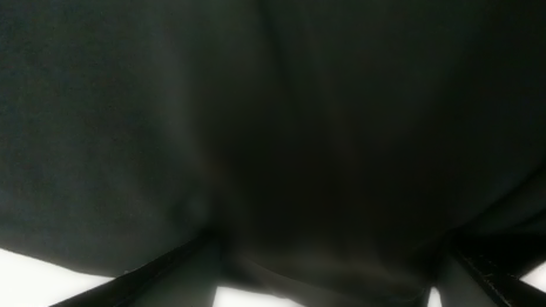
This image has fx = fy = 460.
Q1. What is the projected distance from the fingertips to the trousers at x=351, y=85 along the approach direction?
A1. 1.0 cm.

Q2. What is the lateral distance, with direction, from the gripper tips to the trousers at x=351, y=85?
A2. Right 0.8 cm.

